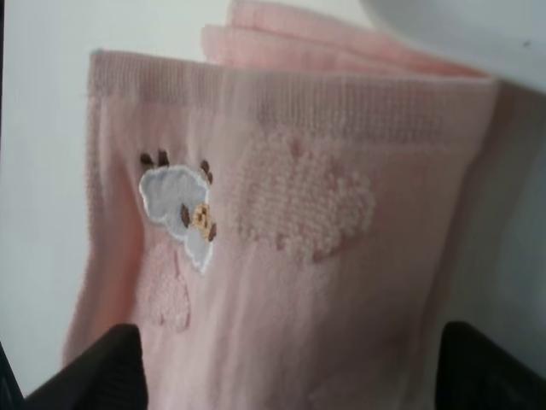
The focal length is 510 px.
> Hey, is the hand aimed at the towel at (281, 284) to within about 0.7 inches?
yes
